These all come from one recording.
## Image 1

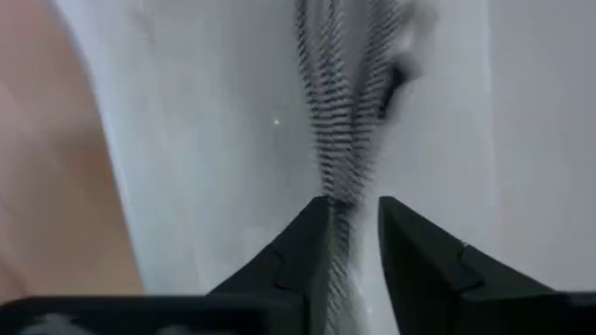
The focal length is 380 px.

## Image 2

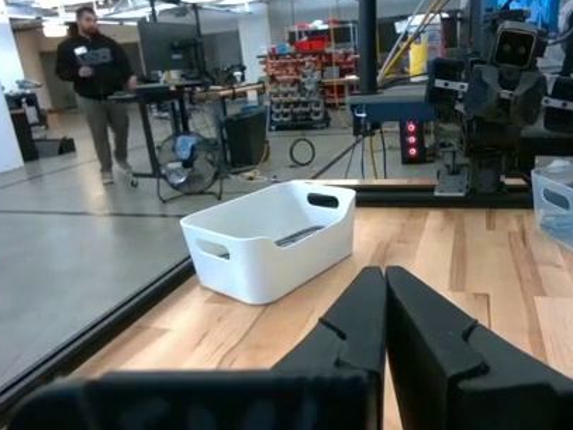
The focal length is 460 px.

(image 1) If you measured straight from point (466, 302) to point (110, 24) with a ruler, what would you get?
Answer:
around 121 millimeters
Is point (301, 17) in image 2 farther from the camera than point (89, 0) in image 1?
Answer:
yes
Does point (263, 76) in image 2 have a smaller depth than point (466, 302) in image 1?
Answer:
no
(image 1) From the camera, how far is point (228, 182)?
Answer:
around 136 millimeters
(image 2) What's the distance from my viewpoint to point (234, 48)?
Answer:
around 4058 millimeters
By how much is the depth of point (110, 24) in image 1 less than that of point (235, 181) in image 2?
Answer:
3013 millimeters
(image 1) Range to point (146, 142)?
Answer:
around 127 millimeters
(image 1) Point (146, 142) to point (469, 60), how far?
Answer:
around 128 millimeters
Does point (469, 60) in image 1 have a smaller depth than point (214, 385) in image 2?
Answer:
no
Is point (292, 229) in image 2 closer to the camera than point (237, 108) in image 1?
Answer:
no
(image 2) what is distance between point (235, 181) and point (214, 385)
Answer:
around 3120 millimeters
